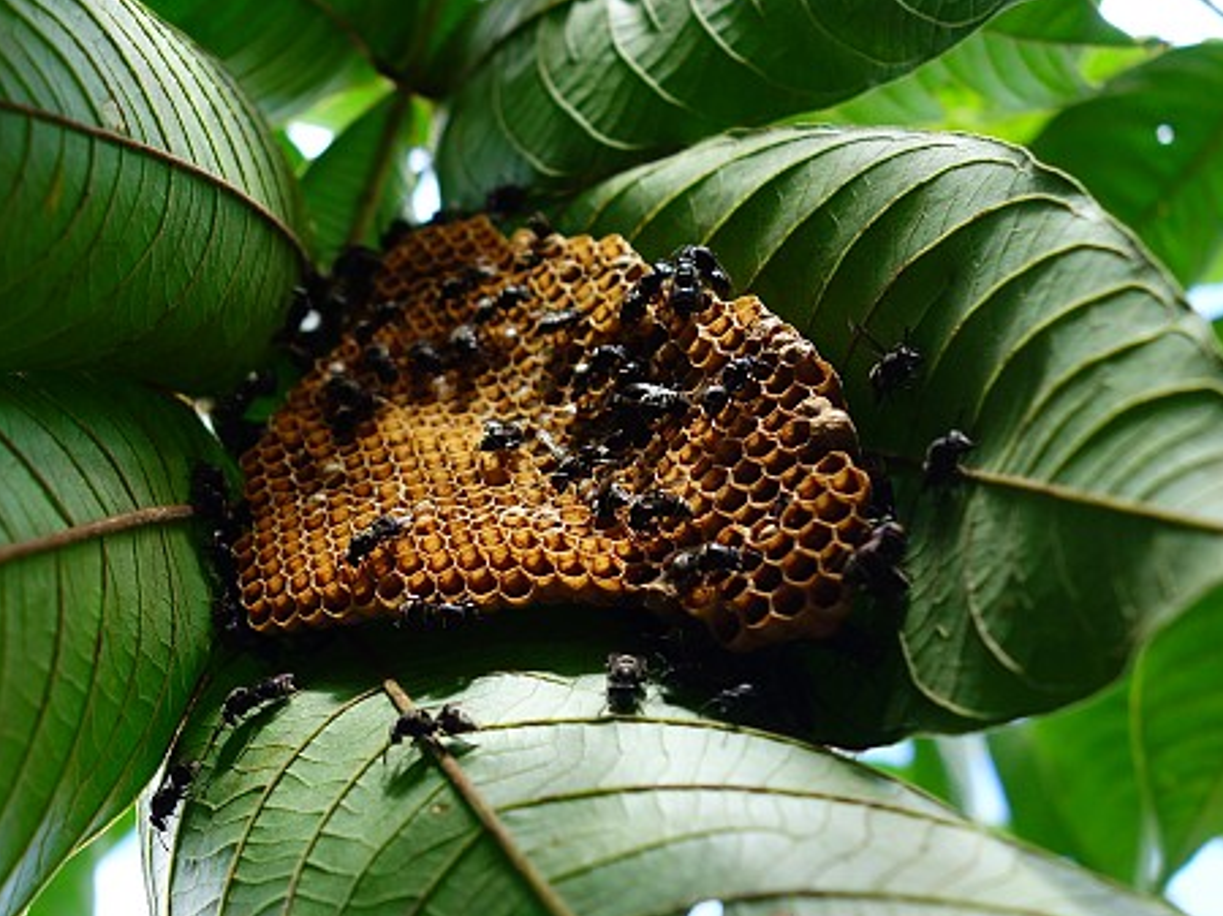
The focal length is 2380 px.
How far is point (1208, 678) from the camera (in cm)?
41.1
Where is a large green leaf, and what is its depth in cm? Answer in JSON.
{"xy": [1015, 373], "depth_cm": 31.9}
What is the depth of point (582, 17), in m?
0.411
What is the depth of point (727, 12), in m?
0.388
